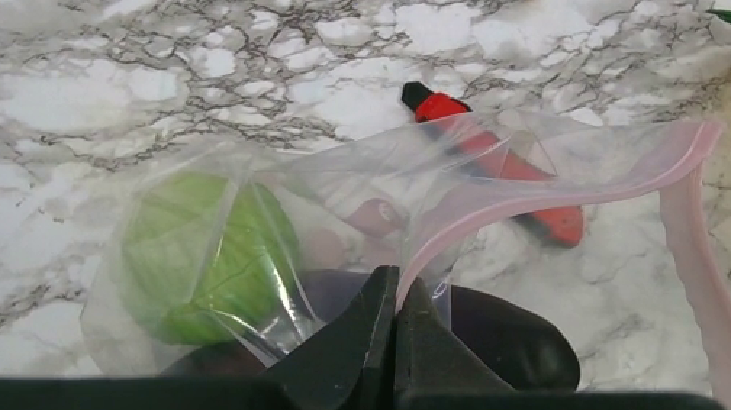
Do you know how wide the green cabbage @ (x=208, y=254) is, in centimeters? Answer in a sentence.
Answer:
I'd put it at 8.7 cm.
How far does the camera sit from the green cabbage @ (x=208, y=254), in centimeters? Tell me briefly.
Answer:
Approximately 28.1 cm.
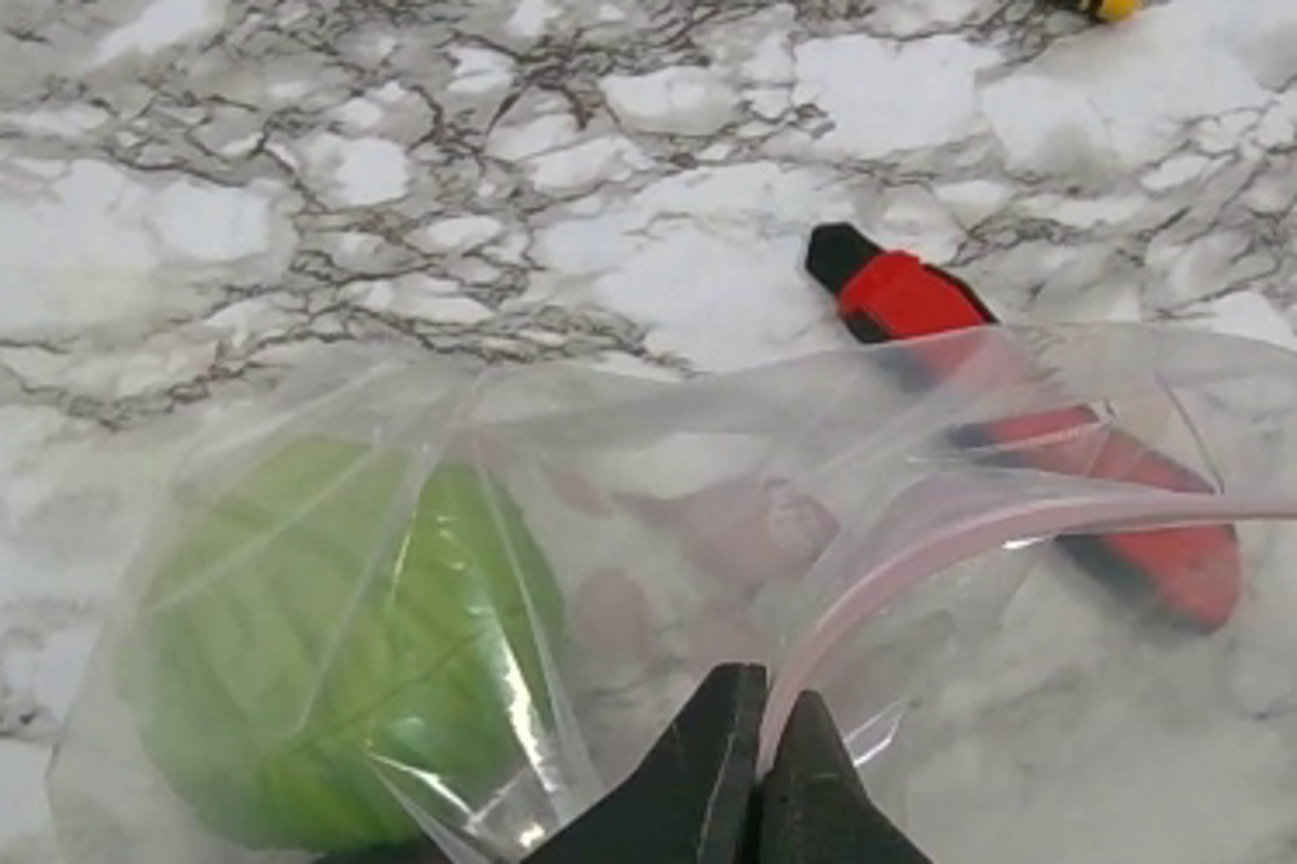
How far does the camera sit from the green cabbage @ (x=334, y=664), in centimeters? Tell me briefly.
Answer:
Approximately 28.9 cm.
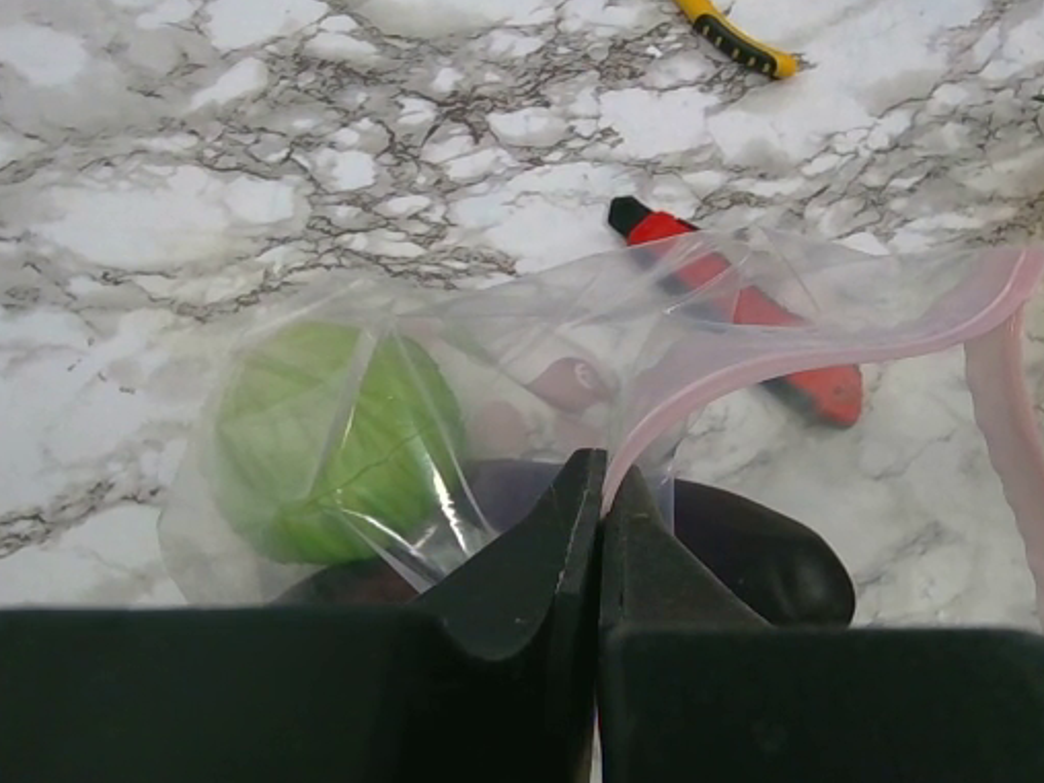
How far does the camera sit from the green cabbage @ (x=336, y=422), in centimeters? Tell me briefly.
Answer:
Approximately 28.7 cm.
